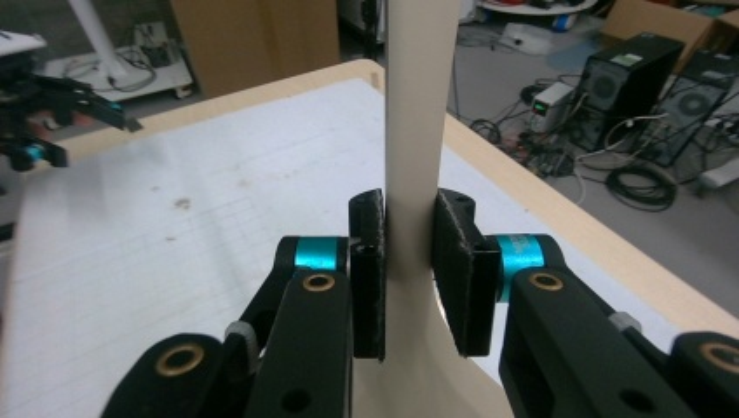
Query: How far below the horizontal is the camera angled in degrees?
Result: 45°.
